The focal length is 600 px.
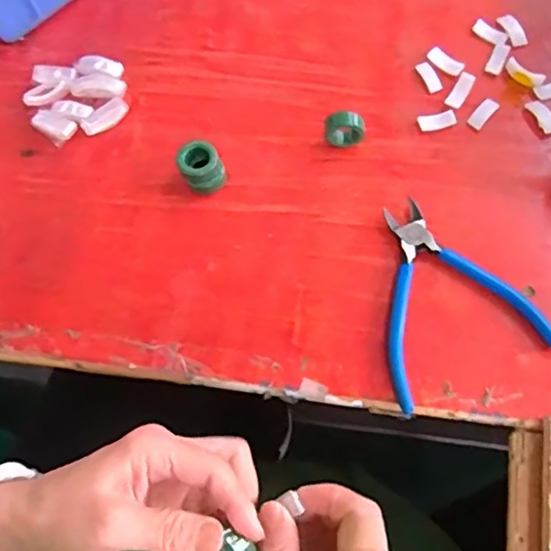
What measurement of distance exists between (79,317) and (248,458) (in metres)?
0.170

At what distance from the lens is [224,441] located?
36.9 centimetres

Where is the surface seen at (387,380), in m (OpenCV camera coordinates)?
(0.077, 0.072, 0.409)

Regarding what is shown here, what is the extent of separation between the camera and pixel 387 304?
42.8cm

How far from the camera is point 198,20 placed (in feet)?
1.760

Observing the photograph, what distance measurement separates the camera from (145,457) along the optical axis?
0.332 meters

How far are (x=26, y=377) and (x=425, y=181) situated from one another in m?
0.865

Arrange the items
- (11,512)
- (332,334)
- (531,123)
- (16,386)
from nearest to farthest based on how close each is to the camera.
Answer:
(11,512) < (332,334) < (531,123) < (16,386)

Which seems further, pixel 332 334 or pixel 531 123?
pixel 531 123

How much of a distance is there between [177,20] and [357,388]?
0.356 m

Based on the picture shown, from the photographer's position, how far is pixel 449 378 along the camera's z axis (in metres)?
0.407

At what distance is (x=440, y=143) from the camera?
0.474 m

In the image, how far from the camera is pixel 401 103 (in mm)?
492

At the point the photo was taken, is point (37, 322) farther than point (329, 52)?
No

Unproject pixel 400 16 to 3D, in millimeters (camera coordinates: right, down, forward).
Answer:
(109, -226, 522)

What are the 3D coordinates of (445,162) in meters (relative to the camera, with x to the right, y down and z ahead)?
(0.134, -0.089, 0.467)

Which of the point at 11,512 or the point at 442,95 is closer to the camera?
the point at 11,512

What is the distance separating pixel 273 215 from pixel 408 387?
16.4 centimetres

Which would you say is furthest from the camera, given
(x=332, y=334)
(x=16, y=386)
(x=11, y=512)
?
(x=16, y=386)

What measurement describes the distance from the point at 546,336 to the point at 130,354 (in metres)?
0.292

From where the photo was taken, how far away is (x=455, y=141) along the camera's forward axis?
47.5 cm

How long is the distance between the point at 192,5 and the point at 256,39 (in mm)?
68

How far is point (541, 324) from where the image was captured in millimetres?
412
